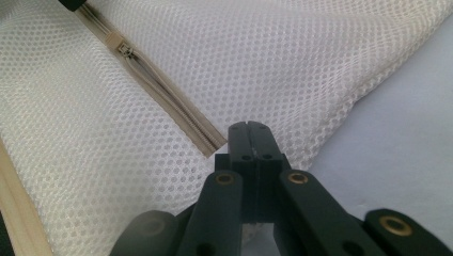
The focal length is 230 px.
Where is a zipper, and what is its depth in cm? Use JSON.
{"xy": [192, 122], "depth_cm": 10.9}
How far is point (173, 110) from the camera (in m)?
0.116
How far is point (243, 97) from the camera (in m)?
0.111
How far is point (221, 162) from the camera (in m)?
0.080
